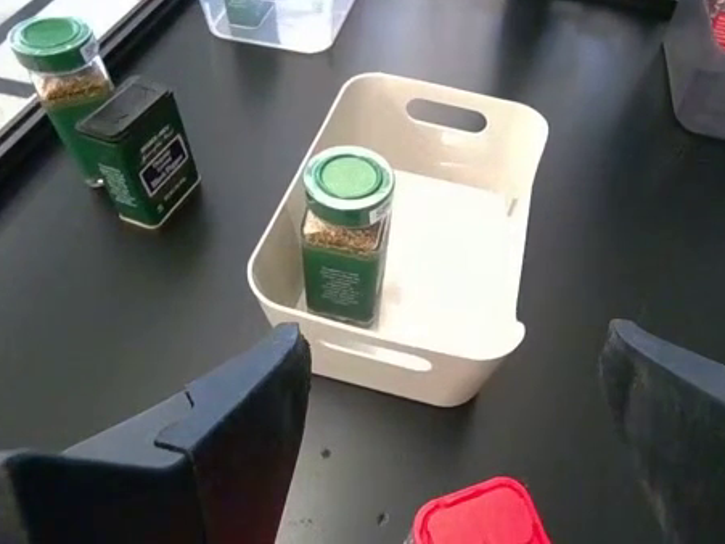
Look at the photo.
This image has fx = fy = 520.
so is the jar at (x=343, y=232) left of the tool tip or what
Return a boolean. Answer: true
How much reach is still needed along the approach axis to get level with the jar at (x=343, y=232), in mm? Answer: 149
